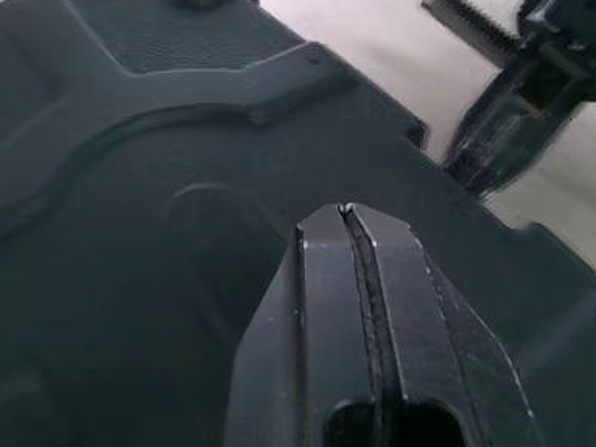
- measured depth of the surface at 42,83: 172 millimeters
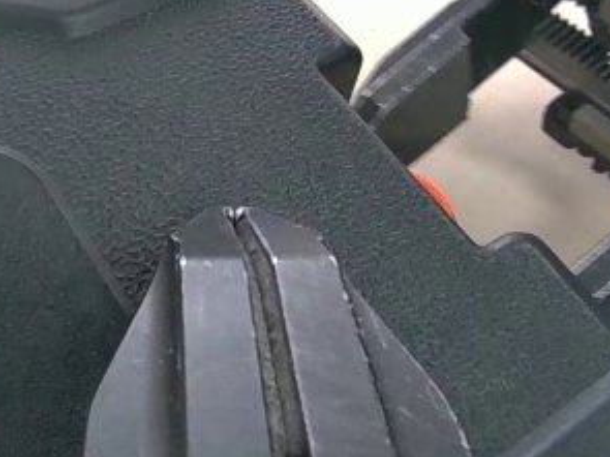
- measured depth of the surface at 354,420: 65 millimeters
